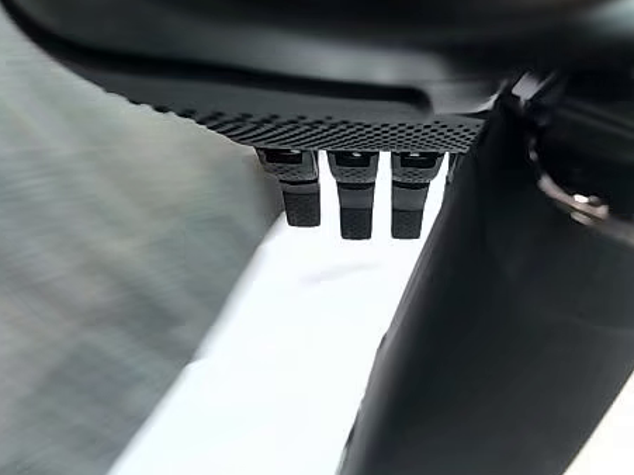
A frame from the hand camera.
From where the camera sits, does the point at (x=103, y=256) lie nearer than the point at (x=568, y=465)? nope
From the camera's point of view, is the point at (x=73, y=87) or the point at (x=359, y=229) farther away? the point at (x=73, y=87)
In three-dimensional space, how far apart are the point at (x=121, y=364) and the point at (x=73, y=87)? 409 mm
The point at (x=387, y=408) is it farther from camera than the point at (x=121, y=364)? nope
For this image, determine the depth of the point at (x=550, y=308). 57 mm
